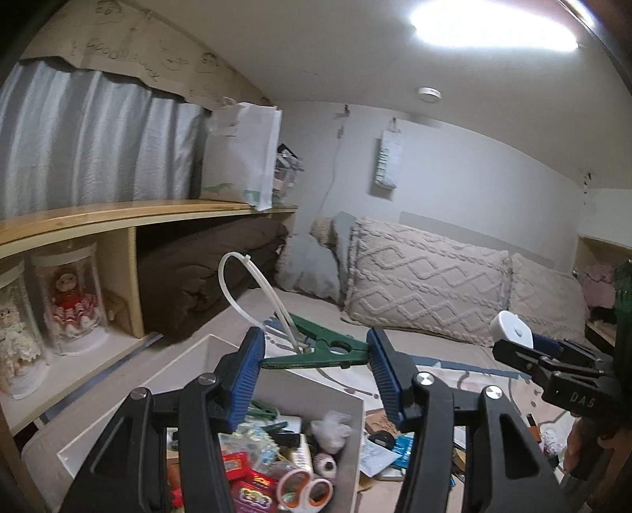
(1) For this image, determine the depth of the green clip at [316, 351].
Solution: roughly 10.7 centimeters
(2) What depth does the camera see the white box at [189, 367] at?
Solution: roughly 30.5 centimeters
(3) How far into the scene is the spot at pixel [315, 394], counting from the camera?
Solution: roughly 32.6 centimeters
(4) Tell me how far into the scene the spot at pixel [328, 248] sits, measured from the camera.
Solution: roughly 96.9 centimeters
(5) Looking at this photo, what's the depth of the spot at pixel [473, 409]?
Solution: roughly 5.9 centimeters
